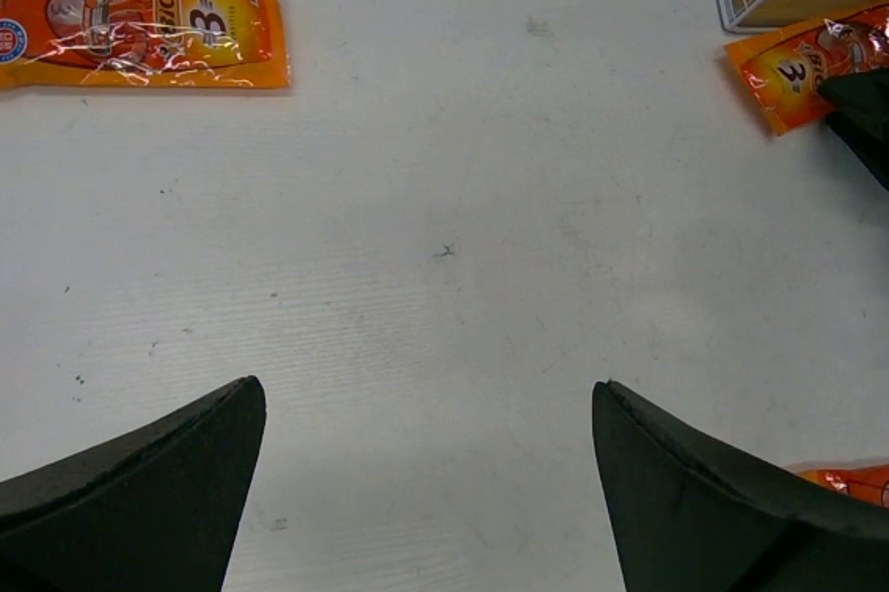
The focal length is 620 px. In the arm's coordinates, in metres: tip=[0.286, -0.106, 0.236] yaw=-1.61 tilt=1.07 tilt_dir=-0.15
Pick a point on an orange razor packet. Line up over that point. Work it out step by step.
Orange razor packet: pixel (33, 25)
Where the gripper would land: (373, 413)
Error right in the picture ≈ -0.195 m
Error up in the picture ≈ 0.206 m
Picture right, in the arm's axes = (cos(yaw), sin(yaw)) = (cos(-1.61), sin(-1.61)) = (-0.039, -0.999)
Picture up, in the arm's axes = (-sin(yaw), cos(yaw)) = (0.999, -0.039)
Move = error right · picture right + error up · picture up = -0.195 · (-0.039, -0.999) + 0.206 · (0.999, -0.039) = (0.213, 0.187) m
Goal = tip + move = (0.286, -0.106) + (0.213, 0.187) = (0.499, 0.081) m
Length of the move = √(0.213² + 0.187²) = 0.283 m
Lined up before the move (within 0.02 m)? 0.283 ≥ 0.02, so no
